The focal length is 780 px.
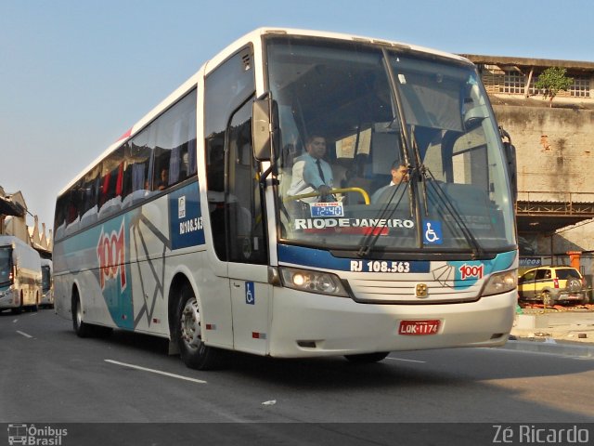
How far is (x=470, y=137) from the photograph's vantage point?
333 inches

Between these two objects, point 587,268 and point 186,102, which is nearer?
point 186,102

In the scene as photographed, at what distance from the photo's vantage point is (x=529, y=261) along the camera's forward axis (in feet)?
120

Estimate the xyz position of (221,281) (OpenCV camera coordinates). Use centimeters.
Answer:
(-84, 64, 864)

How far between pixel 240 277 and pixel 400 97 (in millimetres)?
2482

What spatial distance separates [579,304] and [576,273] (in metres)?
1.37

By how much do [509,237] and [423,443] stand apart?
131 inches

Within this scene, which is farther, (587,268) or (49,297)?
(49,297)

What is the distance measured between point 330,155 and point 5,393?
4327mm

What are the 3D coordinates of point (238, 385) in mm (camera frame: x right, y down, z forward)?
(-640, 1760, 8500)

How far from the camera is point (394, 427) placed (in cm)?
596

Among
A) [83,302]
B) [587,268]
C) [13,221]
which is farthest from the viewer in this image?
[13,221]

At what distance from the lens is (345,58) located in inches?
319

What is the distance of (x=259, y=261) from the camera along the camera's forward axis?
303 inches

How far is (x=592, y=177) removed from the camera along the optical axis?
42188 millimetres

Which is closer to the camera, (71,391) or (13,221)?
(71,391)

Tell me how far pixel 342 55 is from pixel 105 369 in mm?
5362

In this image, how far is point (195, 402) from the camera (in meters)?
7.35

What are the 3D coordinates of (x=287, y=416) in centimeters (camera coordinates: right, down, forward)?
(-8, 162, 653)

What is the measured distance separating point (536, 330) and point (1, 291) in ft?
84.7

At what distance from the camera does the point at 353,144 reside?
25.3 feet

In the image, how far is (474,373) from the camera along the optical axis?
31.4 feet

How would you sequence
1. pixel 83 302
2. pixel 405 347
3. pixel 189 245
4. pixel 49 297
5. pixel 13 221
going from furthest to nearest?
1. pixel 13 221
2. pixel 49 297
3. pixel 83 302
4. pixel 189 245
5. pixel 405 347
